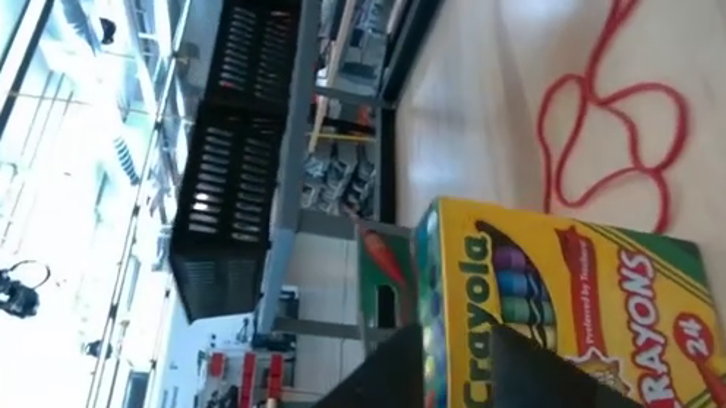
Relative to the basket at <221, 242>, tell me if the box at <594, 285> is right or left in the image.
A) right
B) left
A)

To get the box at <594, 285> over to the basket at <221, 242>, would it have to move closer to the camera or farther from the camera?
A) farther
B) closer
A)

